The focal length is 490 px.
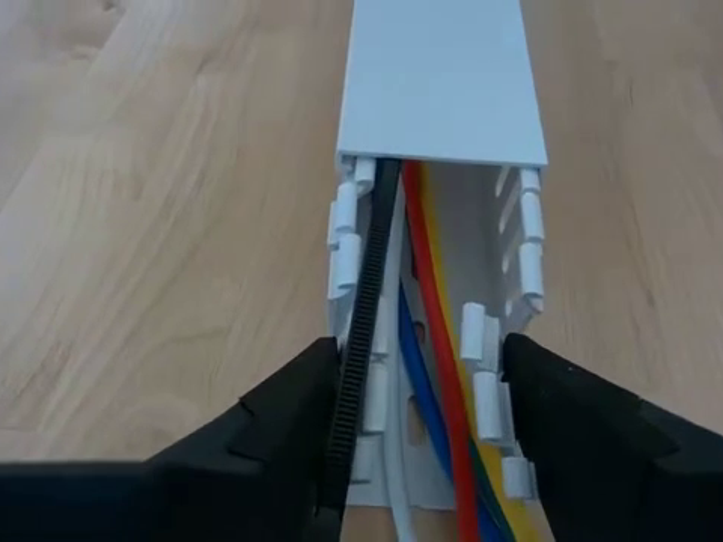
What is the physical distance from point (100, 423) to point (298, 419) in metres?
0.086

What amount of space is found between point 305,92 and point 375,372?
13.1 centimetres

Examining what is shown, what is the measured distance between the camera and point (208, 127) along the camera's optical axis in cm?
18.1

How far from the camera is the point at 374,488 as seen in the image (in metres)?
0.119

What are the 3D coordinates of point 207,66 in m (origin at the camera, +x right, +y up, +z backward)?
(-0.061, 0.081, -0.196)

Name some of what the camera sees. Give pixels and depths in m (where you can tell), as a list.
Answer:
- cables [445,347]
- lid [442,76]: 0.123 m
- black ziptie [368,286]: 0.101 m

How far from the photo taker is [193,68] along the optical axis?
19.6cm

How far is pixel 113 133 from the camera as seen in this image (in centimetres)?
17.9

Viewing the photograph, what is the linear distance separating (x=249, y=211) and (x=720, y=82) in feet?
0.655

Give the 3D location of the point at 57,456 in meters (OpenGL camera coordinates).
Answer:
(-0.077, -0.048, -0.127)

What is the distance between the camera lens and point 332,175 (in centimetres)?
17.1

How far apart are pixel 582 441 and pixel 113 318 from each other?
0.424 feet

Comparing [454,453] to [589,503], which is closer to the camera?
[589,503]

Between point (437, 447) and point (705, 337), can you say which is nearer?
point (437, 447)

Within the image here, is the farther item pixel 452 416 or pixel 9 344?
pixel 9 344

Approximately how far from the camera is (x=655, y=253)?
156 millimetres

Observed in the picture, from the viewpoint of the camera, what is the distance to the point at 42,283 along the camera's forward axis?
5.93 inches

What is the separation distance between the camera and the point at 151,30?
0.207 meters
